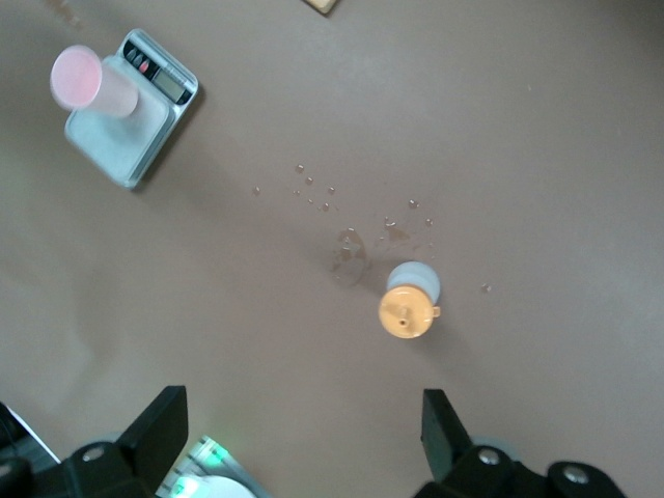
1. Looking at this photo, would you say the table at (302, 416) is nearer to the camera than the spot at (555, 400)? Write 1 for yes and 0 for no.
0
